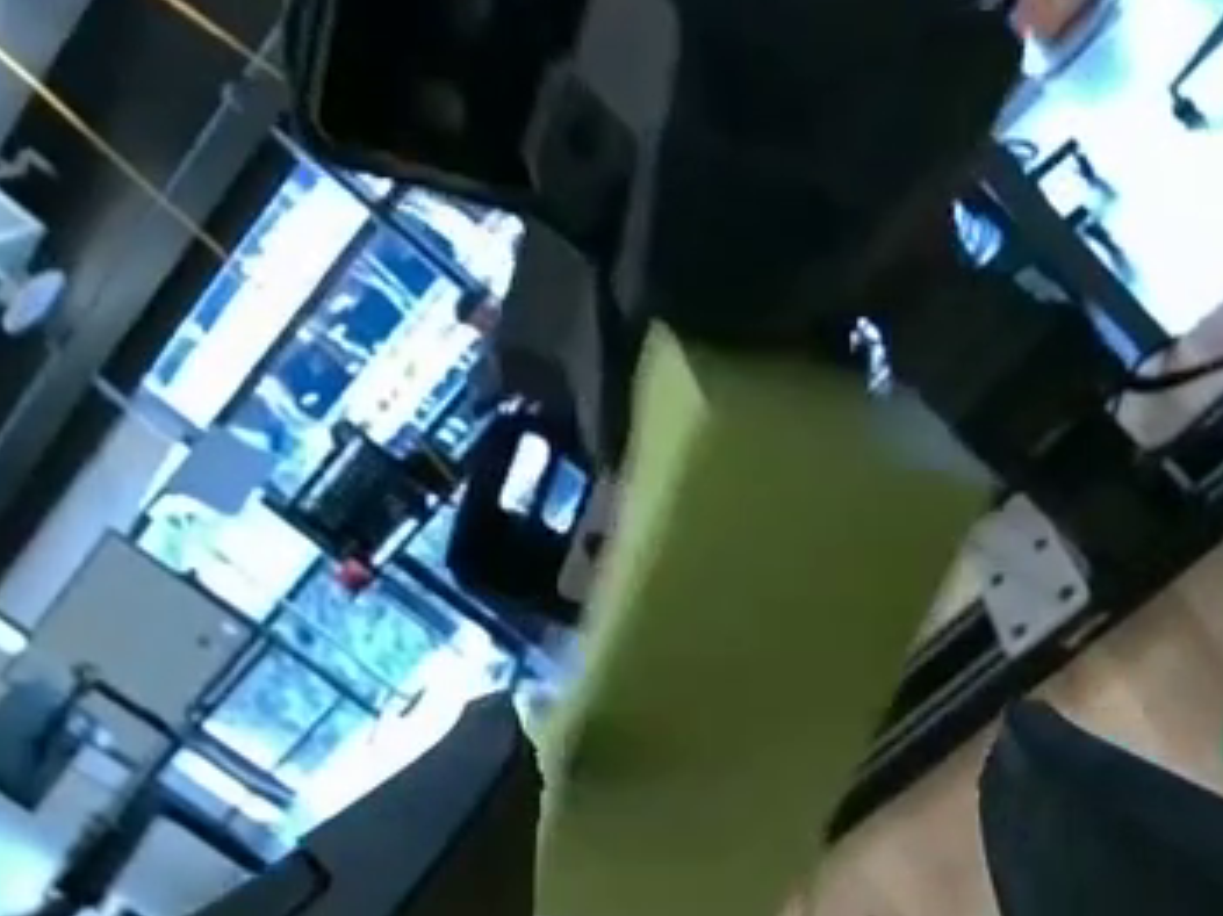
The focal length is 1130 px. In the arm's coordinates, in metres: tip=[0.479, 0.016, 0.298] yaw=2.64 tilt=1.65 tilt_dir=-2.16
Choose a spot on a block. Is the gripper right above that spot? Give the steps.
Block: at (743, 625)
Where the gripper would land: (756, 762)
Error right in the picture: about 0.009 m
Error up in the picture: about 0.002 m
Picture right, in the arm's axes = (cos(yaw), sin(yaw)) = (cos(2.64), sin(2.64)) = (-0.877, 0.481)
Picture up, in the arm's axes = (-sin(yaw), cos(yaw)) = (-0.481, -0.877)
Move = error right * picture right + error up * picture up = 0.009 * (-0.877, 0.481) + 0.002 * (-0.481, -0.877) = (-0.009, 0.003) m
Goal = tip + move = (0.479, 0.016) + (-0.009, 0.003) = (0.470, 0.019) m
Length of the move = sqrt((-0.009)^2 + 0.003^2) = 0.009 m
Lined up (within 0.02 m)? 0.009 < 0.02, so yes
